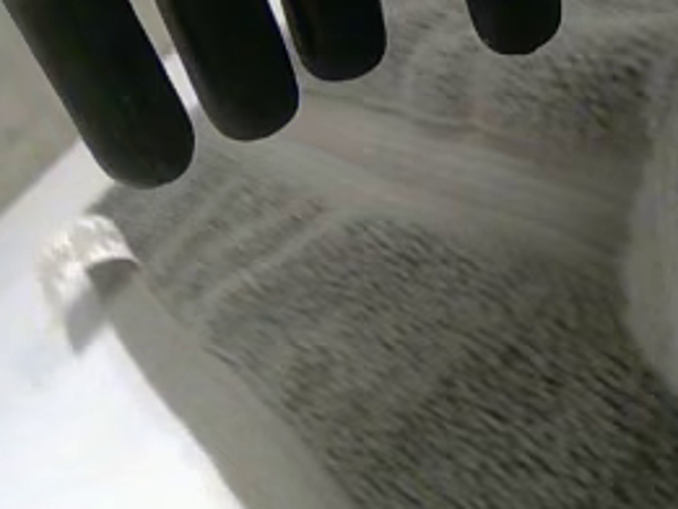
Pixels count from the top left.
The distance from the camera to the spot at <11, 453> is 390 millimetres.
Straight-line distance, the spot at <11, 453> to the spot at <1, 125>: 291 millimetres.
How much farther the spot at <16, 250> is than the spot at <92, 489> from the camera: 226 millimetres.
Seen from the camera, the spot at <14, 42> lies at a depth of 616 millimetres.
Looking through the camera, the spot at <1, 125> is about 626 millimetres away.
